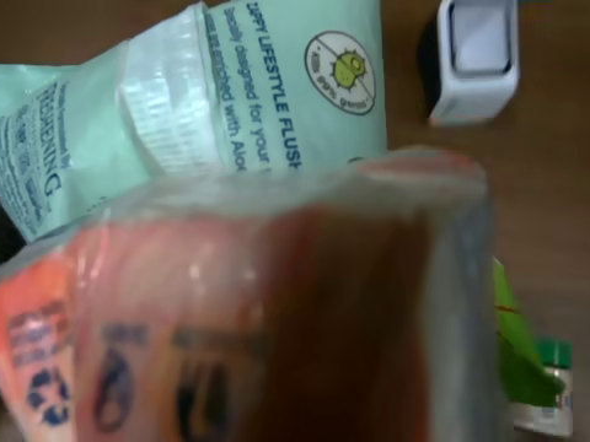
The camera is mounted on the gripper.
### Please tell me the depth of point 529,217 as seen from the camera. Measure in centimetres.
Depth: 45.3 cm.

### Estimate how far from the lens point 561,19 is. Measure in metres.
About 0.531 m from the camera.

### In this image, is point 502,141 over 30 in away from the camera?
Nope.

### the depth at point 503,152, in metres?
That's 0.469 m.

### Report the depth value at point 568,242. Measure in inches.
Estimated at 17.7 in.

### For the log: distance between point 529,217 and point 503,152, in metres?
That's roughly 0.080 m.

